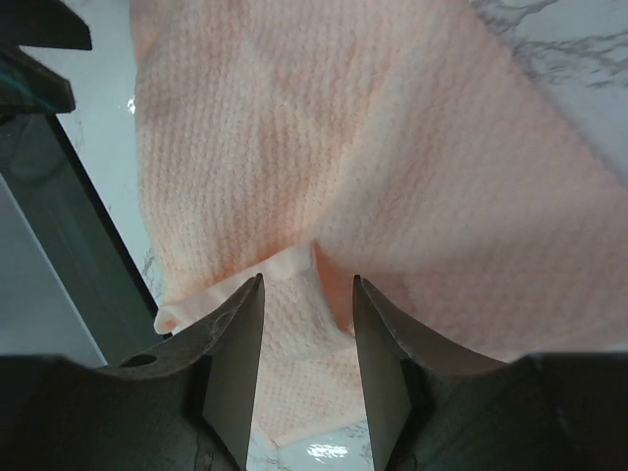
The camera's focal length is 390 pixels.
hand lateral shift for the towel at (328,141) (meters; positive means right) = +0.009
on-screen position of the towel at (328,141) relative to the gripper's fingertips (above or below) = above
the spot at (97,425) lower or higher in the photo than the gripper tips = lower
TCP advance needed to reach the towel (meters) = 0.048
